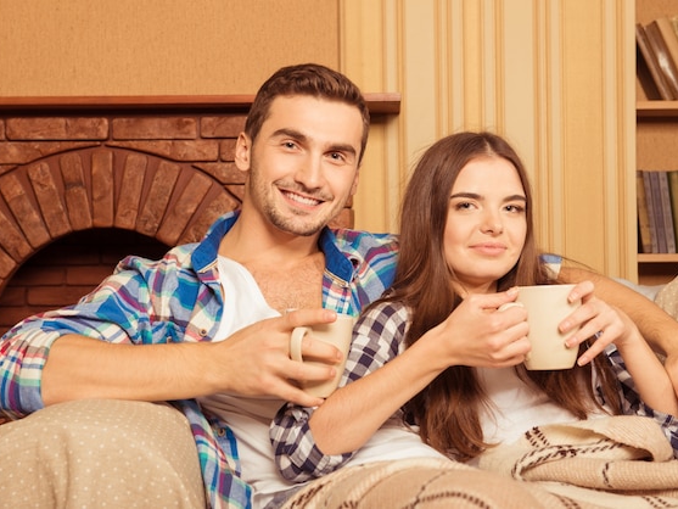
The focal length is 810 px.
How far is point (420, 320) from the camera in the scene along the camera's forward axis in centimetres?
139

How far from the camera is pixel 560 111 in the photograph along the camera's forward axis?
98.2 inches

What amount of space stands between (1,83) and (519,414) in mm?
1937

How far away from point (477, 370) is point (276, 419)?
40 cm

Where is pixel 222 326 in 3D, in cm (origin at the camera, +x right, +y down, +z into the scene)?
(-21, 13, 144)

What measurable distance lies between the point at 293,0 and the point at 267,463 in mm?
1660

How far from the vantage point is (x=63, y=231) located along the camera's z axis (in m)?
2.40

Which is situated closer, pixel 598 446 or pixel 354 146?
pixel 598 446

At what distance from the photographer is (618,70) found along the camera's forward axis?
250cm

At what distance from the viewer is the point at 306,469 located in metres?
1.15

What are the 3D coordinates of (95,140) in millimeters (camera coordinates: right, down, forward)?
(-719, -336, 2400)

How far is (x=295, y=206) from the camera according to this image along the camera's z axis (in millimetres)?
1557

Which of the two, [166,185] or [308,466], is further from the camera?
[166,185]

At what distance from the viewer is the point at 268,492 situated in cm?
125

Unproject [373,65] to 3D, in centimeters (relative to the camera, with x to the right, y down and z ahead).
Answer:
(10, -58, 249)

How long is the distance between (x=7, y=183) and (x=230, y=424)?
138cm

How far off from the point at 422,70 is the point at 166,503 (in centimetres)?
177

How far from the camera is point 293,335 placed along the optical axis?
102 centimetres

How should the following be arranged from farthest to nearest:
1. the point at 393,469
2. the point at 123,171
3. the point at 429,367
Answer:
the point at 123,171, the point at 429,367, the point at 393,469

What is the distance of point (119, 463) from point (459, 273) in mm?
699

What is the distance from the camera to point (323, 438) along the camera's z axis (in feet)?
3.71

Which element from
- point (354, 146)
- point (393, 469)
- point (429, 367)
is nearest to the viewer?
point (393, 469)
